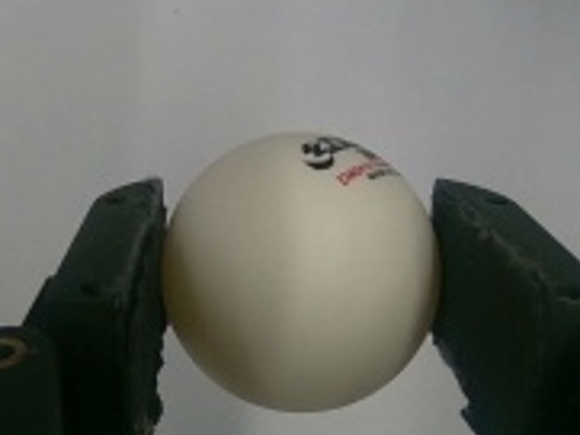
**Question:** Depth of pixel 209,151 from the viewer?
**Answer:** 23 cm

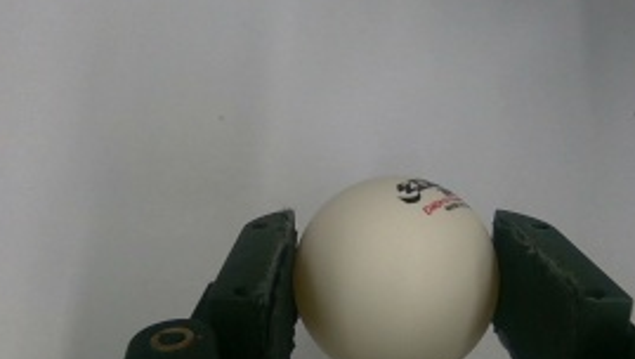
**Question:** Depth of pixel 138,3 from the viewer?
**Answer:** 20 cm

